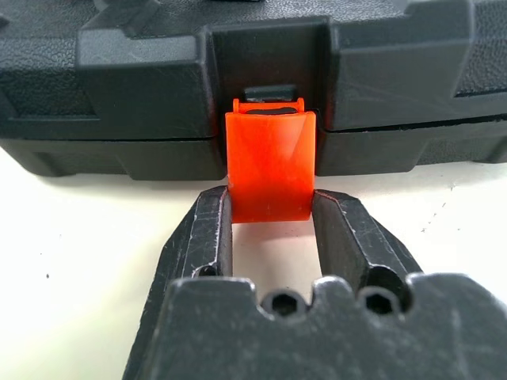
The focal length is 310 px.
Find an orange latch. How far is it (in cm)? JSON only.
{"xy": [270, 157], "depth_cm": 9.5}
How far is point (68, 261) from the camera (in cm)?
11.2
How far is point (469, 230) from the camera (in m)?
0.110
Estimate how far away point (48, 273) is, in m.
0.110
